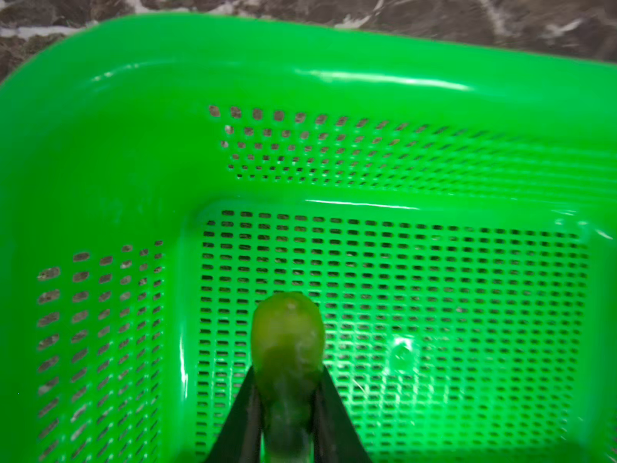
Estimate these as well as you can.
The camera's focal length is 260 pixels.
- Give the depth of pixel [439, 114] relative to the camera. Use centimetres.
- 8.6 centimetres
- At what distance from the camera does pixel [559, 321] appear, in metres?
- 0.208 metres
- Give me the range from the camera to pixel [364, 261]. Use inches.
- 7.0 inches
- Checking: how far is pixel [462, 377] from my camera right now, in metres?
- 0.197 metres
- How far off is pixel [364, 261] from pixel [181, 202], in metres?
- 0.119 metres
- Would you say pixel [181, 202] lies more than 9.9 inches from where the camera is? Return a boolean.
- false
